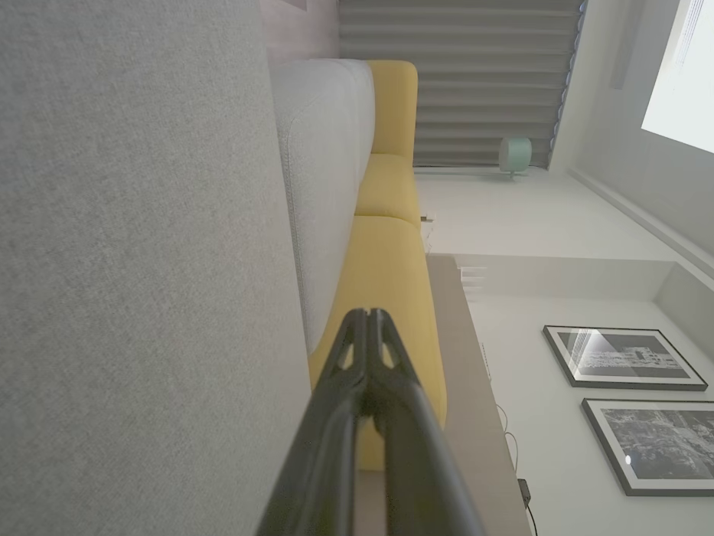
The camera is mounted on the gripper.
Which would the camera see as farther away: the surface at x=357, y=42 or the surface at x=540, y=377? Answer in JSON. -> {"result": "surface at x=357, y=42"}
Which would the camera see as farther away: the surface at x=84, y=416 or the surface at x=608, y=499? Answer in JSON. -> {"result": "surface at x=608, y=499"}
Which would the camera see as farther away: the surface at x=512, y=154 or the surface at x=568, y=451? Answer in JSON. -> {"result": "surface at x=512, y=154"}
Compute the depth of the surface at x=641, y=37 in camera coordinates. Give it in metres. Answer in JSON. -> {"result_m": 2.95}
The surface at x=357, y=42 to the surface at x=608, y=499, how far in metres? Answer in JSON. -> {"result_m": 3.75}
